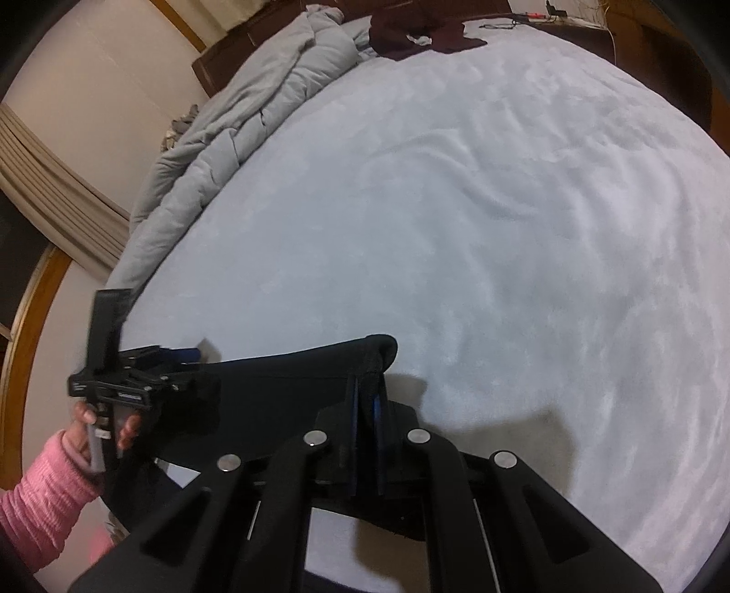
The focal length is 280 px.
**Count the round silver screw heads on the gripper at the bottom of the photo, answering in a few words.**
four screw heads

**How far do you reckon the grey duvet near (237, 122) is from the pale sheet near (502, 227)? Roughly is fine. Tell me briefly.**
roughly 84 centimetres

**Depth to the point at (423, 418), please. Roughly is fine. Tell me briefly.**
About 16 centimetres from the camera.

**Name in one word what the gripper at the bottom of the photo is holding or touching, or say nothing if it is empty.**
cloth

**Which lies at the greater depth: the point at (466, 366) or the grey duvet near (237, 122)? Tell me briefly.**
The grey duvet near (237, 122) lies farther out.

**Are the camera and the pale sheet near (502, 227) more than 8 centimetres apart? Reply YES or NO.**
YES

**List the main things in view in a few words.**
bed, pale sheet, grey duvet, black cloth, maroon cloth, curtain, hand with second gripper

